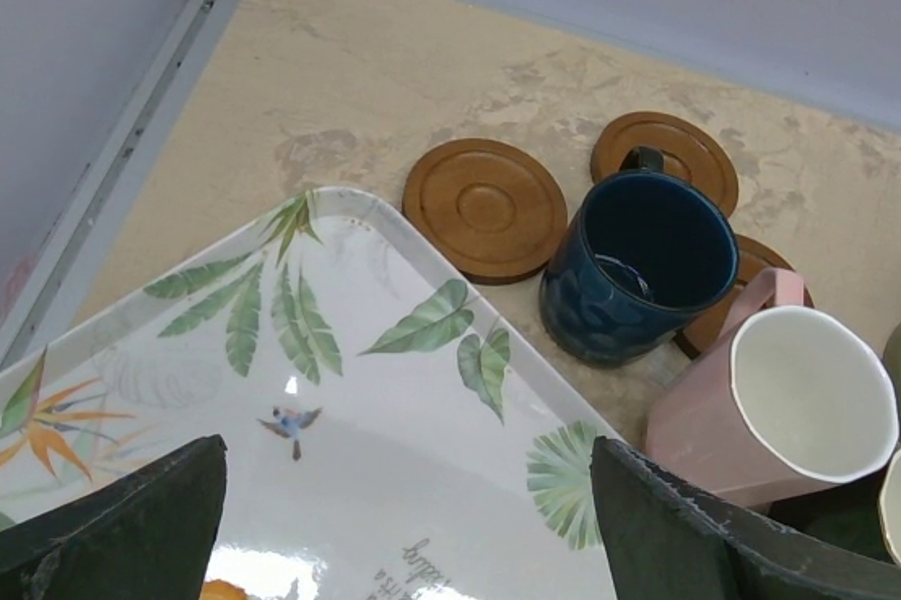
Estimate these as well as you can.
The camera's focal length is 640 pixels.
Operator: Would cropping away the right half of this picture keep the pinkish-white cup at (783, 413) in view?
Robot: no
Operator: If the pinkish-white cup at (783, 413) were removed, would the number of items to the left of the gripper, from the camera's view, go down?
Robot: no
